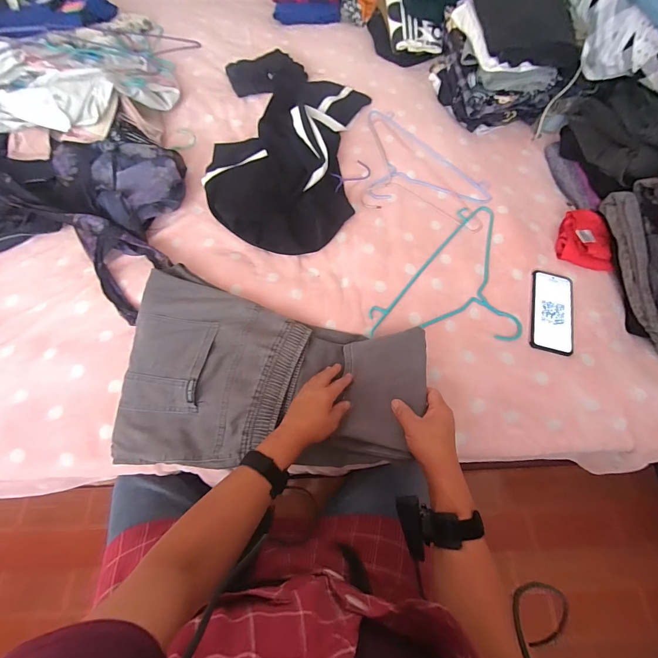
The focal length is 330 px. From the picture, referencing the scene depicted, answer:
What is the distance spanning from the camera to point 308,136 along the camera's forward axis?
716 mm

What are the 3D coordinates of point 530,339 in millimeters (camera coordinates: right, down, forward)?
(373, 19, 617)

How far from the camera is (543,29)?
0.70m

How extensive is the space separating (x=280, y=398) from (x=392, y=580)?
0.987ft

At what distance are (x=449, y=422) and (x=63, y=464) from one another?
0.62 metres

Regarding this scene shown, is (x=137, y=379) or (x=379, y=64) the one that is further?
(x=379, y=64)

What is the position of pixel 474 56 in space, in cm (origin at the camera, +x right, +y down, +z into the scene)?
(33.9, -63.6, 77.7)

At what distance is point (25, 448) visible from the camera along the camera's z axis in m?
0.56

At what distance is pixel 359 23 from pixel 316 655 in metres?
1.50

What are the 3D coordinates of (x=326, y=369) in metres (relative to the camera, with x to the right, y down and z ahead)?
(-0.005, 0.071, 0.589)

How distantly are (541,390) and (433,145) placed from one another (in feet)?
2.07

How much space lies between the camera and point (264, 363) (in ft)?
1.85

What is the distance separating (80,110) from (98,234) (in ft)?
0.90

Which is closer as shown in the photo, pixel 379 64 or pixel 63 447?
pixel 63 447

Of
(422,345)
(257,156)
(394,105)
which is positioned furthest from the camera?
(394,105)

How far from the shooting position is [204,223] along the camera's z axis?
713 mm

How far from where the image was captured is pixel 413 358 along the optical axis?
1.673ft

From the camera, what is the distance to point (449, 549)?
0.38 m

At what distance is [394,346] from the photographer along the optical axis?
1.769ft

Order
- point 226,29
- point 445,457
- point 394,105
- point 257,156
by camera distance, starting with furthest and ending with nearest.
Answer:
point 226,29, point 394,105, point 257,156, point 445,457

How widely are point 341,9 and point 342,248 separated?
0.95m

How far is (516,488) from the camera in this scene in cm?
101.6
